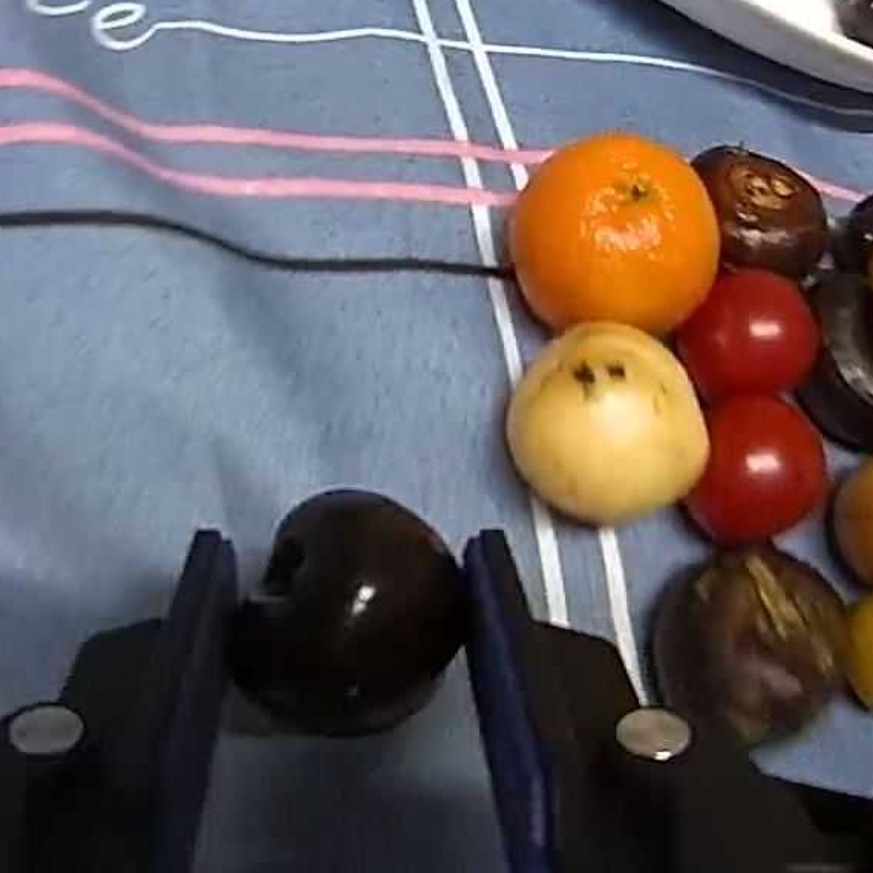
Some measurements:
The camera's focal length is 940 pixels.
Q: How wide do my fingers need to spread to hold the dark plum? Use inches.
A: 1.0 in
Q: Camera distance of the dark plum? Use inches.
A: 4.1 in
